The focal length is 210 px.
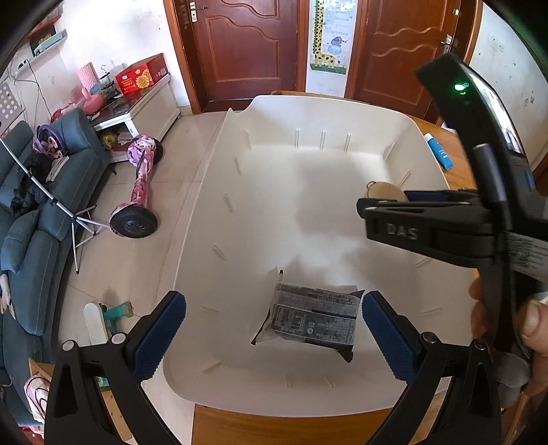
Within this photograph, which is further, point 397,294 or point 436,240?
point 397,294

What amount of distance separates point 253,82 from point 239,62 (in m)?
0.22

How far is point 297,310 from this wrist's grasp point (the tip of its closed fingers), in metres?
0.05

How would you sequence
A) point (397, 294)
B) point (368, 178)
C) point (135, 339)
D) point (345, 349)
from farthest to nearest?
point (368, 178) > point (397, 294) > point (345, 349) > point (135, 339)

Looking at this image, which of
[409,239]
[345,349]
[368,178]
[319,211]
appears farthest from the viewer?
[368,178]

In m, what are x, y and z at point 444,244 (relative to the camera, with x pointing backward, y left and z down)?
(-0.067, -0.073, 0.004)

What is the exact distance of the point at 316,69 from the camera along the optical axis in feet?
3.52

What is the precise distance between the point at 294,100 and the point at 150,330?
0.891 feet

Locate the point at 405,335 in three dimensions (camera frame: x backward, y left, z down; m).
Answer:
(-0.064, -0.052, 0.040)

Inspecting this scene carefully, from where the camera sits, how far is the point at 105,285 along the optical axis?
85.9 centimetres

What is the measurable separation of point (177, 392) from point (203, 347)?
2.77 inches

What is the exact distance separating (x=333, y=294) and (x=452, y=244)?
0.396ft

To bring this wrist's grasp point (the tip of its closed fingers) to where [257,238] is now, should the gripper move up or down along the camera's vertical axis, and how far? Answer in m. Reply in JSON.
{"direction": "up", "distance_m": 0.031}

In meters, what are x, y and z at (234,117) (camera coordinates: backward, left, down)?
(-0.225, 0.045, -0.142)

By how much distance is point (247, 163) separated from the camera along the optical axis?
280 millimetres

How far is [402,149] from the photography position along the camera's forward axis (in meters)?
0.24

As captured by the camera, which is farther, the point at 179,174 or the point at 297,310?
the point at 179,174

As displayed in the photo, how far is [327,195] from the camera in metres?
0.26

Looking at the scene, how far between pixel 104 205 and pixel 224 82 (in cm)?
133.3

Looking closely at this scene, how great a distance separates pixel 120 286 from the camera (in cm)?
86.0

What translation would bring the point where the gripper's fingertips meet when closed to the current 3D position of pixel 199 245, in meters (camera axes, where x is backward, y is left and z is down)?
(-0.032, 0.058, -0.026)

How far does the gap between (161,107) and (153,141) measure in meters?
0.39

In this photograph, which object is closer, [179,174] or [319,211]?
[319,211]

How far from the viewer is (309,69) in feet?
3.56

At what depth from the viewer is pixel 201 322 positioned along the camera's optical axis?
164 millimetres

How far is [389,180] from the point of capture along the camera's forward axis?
0.27 metres

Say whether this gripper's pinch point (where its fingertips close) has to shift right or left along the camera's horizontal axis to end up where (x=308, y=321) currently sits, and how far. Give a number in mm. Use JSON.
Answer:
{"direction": "right", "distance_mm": 30}
